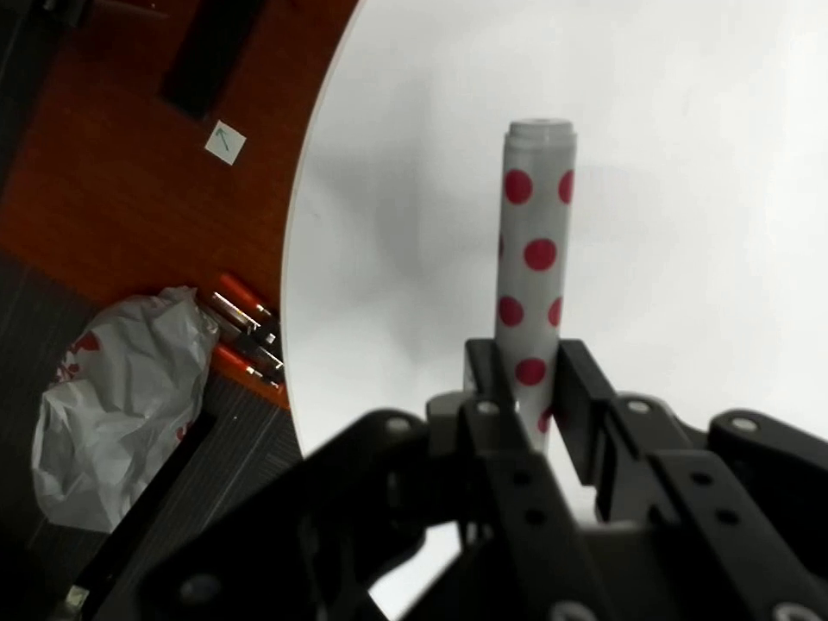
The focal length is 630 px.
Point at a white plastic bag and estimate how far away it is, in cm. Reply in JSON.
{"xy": [122, 398], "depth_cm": 89.8}
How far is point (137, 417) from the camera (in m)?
0.915
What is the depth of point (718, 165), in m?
0.256
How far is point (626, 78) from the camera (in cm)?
24.6
